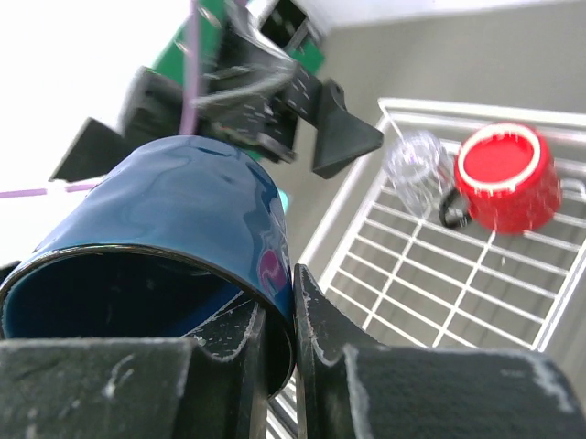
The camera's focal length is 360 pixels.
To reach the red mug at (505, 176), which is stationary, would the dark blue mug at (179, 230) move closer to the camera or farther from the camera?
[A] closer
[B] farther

B

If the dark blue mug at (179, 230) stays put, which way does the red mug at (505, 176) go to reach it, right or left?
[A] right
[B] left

B

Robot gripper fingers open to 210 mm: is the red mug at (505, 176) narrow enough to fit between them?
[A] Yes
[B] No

A

